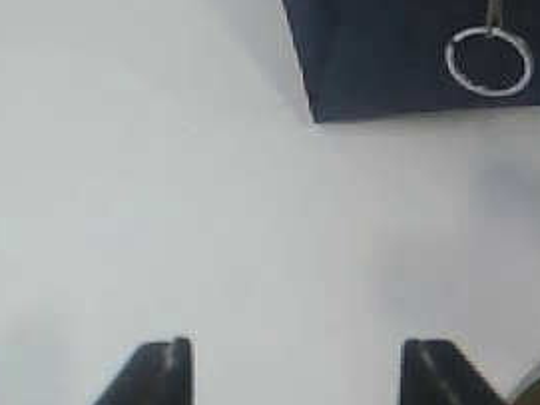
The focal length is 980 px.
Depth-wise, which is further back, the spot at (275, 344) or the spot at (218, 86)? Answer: The spot at (218, 86)
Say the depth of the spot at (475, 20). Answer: 33.7 centimetres
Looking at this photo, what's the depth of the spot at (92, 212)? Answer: 39.6 centimetres
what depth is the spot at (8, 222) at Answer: 39.7 centimetres
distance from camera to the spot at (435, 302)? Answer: 36.1 centimetres
